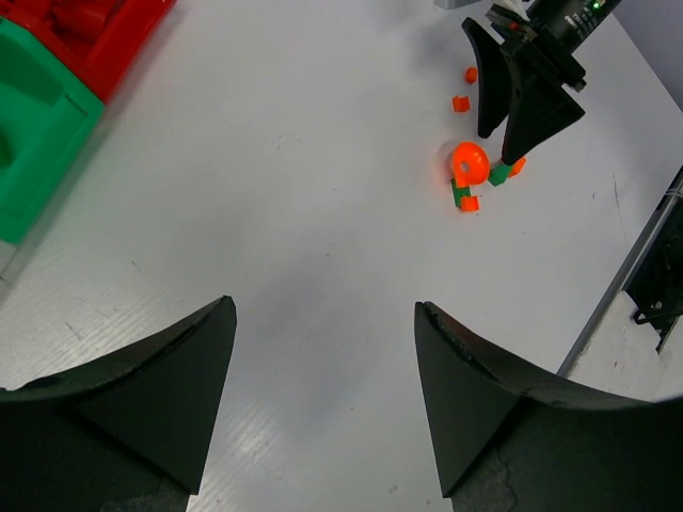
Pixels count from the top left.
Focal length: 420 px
[request] side-to-side offset of the red bin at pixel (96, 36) from fingertips
[reply] I'd say 0.186 meters left.
